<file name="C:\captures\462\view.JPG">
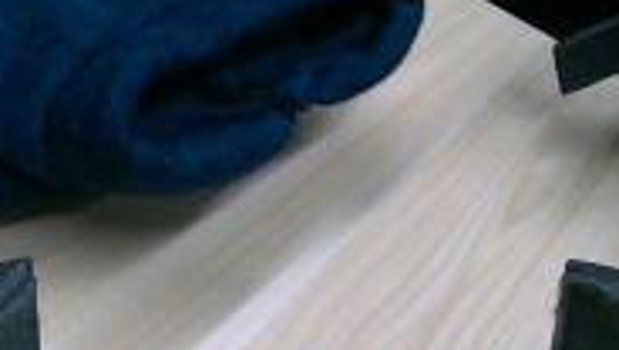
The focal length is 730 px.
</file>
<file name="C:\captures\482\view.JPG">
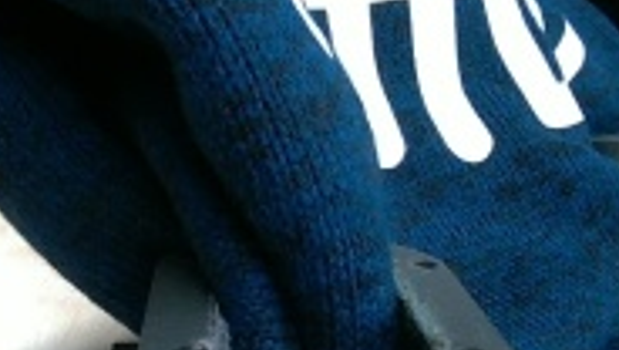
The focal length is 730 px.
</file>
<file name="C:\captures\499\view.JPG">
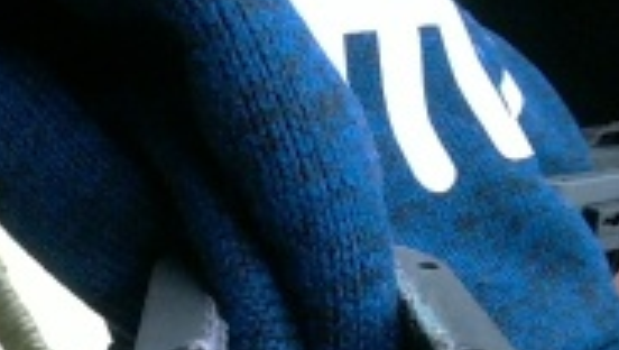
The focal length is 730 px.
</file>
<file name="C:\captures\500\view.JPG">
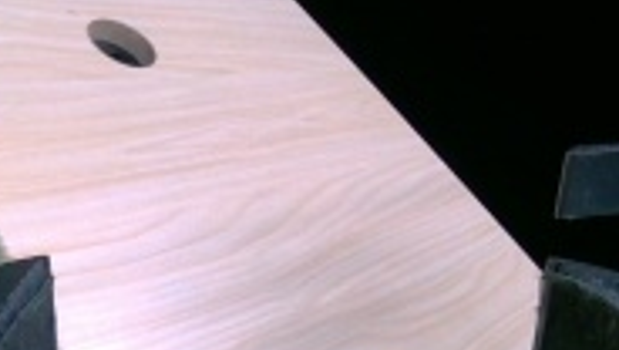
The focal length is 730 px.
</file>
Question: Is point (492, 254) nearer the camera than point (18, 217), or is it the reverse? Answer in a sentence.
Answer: Point (18, 217) is nearer the lens.

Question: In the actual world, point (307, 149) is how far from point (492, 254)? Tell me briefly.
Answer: ~170 mm

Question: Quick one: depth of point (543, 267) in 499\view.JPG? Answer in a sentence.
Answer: I'd estimate 183 mm.

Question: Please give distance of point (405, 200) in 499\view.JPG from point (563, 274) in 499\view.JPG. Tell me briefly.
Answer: Somewhere around 51 mm.

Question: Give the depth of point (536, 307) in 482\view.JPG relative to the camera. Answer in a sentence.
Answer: I'd estimate 166 mm.

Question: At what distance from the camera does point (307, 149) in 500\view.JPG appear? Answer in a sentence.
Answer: The depth is 534 mm.

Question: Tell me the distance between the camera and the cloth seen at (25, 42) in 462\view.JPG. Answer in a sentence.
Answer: It's about 188 mm away.

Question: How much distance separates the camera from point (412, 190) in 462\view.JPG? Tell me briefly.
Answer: About 282 mm.

